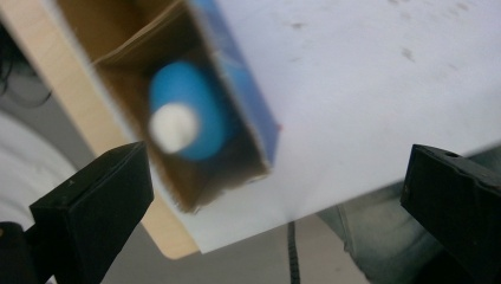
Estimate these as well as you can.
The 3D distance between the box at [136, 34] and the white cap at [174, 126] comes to 9.1 cm.
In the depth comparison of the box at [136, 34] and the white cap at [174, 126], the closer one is the white cap.
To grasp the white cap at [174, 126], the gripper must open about 3.5 cm.
